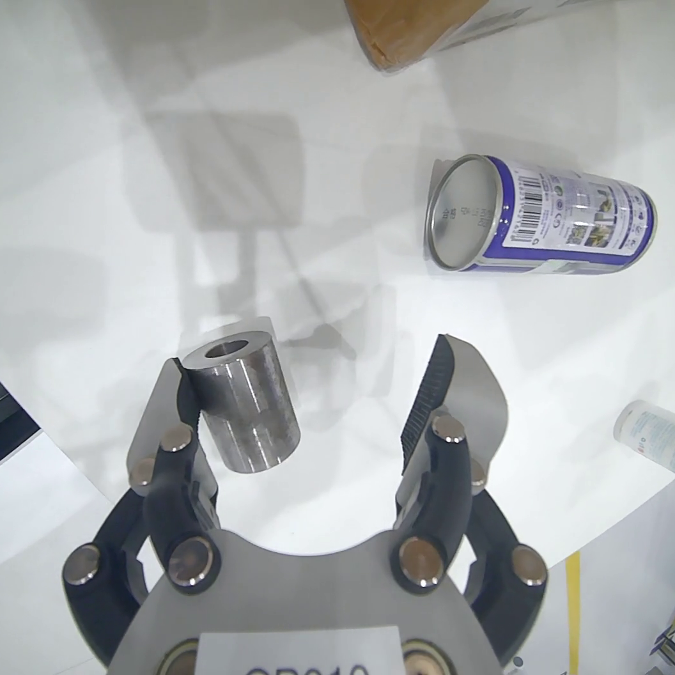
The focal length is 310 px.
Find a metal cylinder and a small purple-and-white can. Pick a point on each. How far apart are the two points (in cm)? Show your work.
Metal cylinder: pixel (240, 385), depth ~ 11.2 cm
Small purple-and-white can: pixel (496, 214), depth ~ 10.9 cm
Gap in the image plane ~ 11.1 cm
Depth gap = 11.2 - 10.9 = 0.3 cm
Distance = sqrt(gap in the image plane**2 + depth gap**2) = sqrt(11.1**2 + 0.3**2) = 11.1 cm
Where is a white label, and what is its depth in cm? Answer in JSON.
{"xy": [351, 650], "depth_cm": 4.4}
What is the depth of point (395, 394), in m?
0.18
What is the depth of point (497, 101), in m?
0.14
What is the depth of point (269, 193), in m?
0.13
